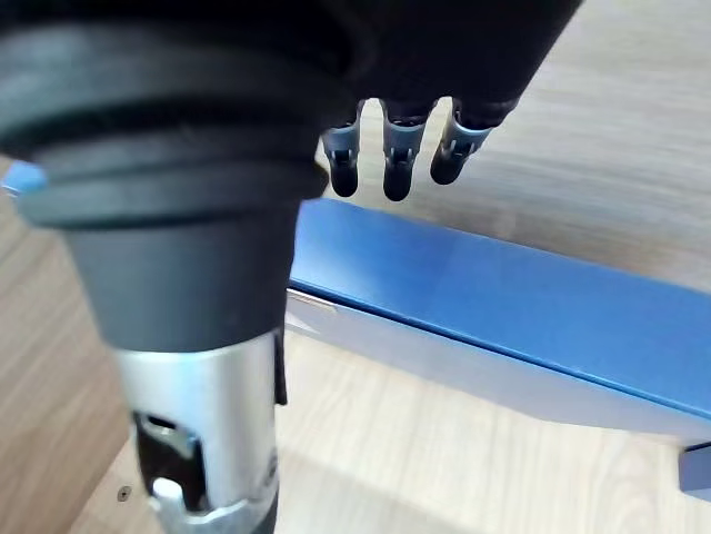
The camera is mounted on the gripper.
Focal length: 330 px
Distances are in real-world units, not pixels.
dist the spot at (461, 485) to the spot at (512, 120): 0.330 m
d(the spot at (252, 322), the spot at (56, 419)): 0.341 m
direct distance the spot at (154, 416)–the spot at (589, 191): 0.190 m
the spot at (512, 120) farther than the spot at (252, 322) by: 0.081 m
distance from camera to the spot at (596, 32): 0.109 m
